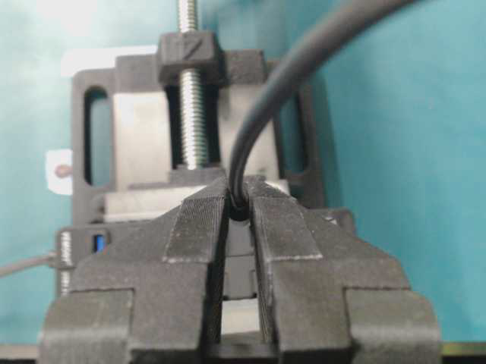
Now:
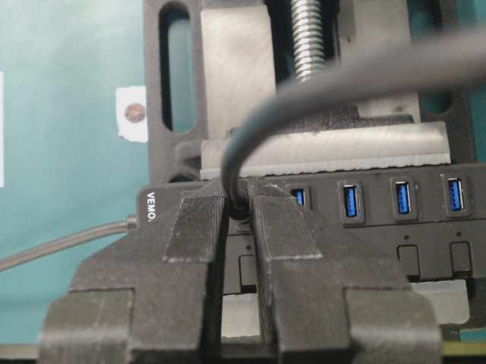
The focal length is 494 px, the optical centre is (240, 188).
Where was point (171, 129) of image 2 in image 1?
[90, 184]
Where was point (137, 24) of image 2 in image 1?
[66, 101]
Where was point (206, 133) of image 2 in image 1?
[116, 187]
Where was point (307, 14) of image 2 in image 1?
[192, 100]
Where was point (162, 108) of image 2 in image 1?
[84, 168]
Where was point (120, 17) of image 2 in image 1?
[53, 96]
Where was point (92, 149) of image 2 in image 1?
[24, 200]
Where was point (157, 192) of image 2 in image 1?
[74, 232]
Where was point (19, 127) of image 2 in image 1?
out of view
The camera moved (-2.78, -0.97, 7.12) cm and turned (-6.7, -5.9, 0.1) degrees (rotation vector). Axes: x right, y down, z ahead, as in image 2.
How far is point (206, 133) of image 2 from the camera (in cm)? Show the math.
Match in image 1: (116, 187)
Lens distortion: small
With the camera's turn undone = (116, 187) rotated by (6.7, 5.9, -0.1) degrees = (168, 130)
Disparity in x = 168 − 206 = -38 px
Pixels from centre = 168 − 240 = -72 px
Depth = (focal length × move right − pixels from centre × move ahead) ÷ disparity = (494 × (-2.78) − (-72) × 7.12) ÷ (-38) = (-1373.32 − (-512.64)) ÷ (-38) = -860.68 ÷ (-38) = 22.6 cm
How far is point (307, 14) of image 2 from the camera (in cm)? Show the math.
Match in image 1: (192, 100)
Lens distortion: small
With the camera's turn undone = (192, 100) rotated by (6.7, 5.9, -0.1) degrees = (242, 39)
Disparity in x = 242 − 307 = -65 px
Pixels from centre = 242 − 240 = 2 px
Depth = (focal length × move right − pixels from centre × move ahead) ÷ disparity = (494 × (-2.78) − 2 × 7.12) ÷ (-65) = (-1373.32 − 14.24) ÷ (-65) = -1387.56 ÷ (-65) = 21.3 cm
